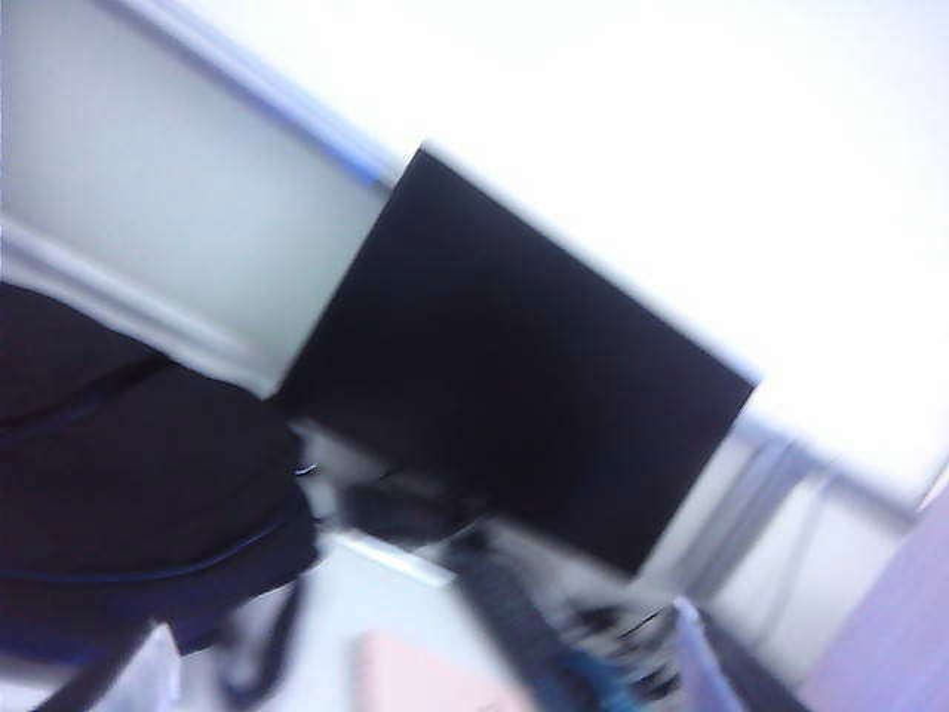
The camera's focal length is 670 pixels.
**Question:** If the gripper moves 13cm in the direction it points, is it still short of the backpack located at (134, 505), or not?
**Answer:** Yes

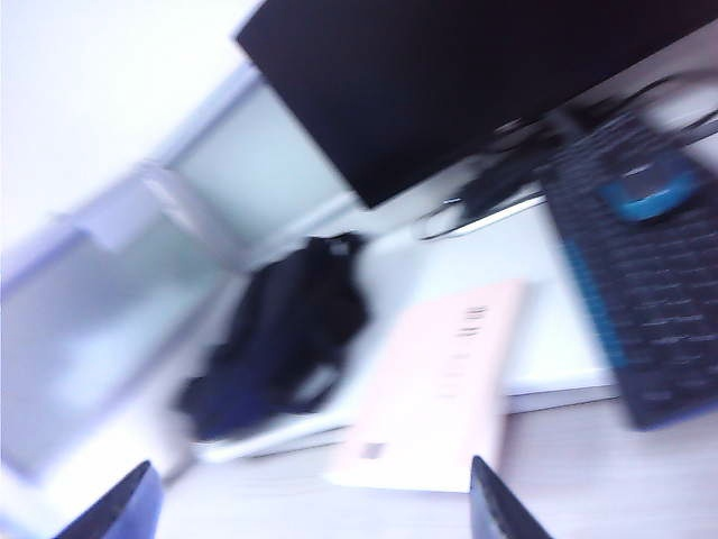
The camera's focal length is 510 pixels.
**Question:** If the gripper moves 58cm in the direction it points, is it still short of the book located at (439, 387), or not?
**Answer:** No

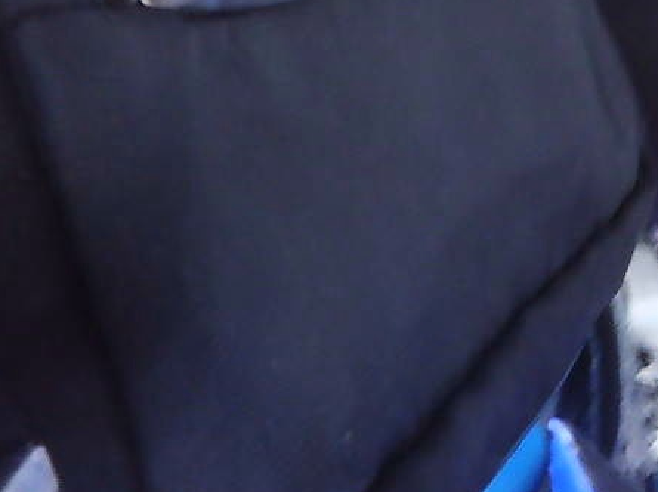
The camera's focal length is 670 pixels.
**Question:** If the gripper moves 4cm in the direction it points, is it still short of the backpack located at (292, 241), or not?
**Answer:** Yes

